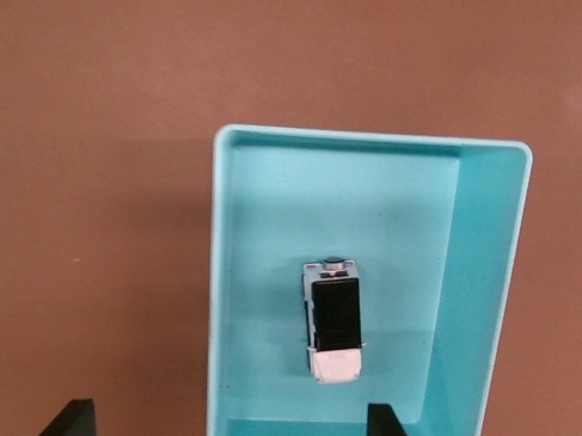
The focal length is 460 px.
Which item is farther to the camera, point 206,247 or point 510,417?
point 510,417

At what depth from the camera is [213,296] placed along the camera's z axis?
1.174ft

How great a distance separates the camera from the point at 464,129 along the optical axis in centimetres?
45.4

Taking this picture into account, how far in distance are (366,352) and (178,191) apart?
10.07 inches

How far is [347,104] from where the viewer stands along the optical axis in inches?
17.33

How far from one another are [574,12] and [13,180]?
1.775 feet

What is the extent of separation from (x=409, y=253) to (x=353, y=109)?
0.502 ft

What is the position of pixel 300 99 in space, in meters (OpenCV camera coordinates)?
(0.008, -0.109, 0.435)

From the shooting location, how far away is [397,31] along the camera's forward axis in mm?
433

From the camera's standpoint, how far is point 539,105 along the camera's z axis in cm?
45.6

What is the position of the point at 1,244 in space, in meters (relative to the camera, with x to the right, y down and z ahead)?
(-0.282, 0.025, 0.433)

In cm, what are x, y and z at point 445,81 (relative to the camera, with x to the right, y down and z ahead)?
(14.2, -12.6, 44.5)

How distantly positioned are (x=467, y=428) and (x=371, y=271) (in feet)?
0.548

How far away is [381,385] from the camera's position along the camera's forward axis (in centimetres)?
49.5

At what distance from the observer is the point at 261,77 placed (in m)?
0.429

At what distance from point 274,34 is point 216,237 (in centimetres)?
19.8

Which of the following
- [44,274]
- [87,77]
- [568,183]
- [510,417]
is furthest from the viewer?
[510,417]

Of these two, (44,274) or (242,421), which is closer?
(44,274)

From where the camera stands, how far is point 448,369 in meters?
0.454

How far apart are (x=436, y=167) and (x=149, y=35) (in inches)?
11.50

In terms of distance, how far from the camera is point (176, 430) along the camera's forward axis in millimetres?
484

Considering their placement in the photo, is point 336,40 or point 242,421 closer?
point 336,40

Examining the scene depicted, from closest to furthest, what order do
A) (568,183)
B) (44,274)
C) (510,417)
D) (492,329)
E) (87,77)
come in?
1. (492,329)
2. (87,77)
3. (44,274)
4. (568,183)
5. (510,417)
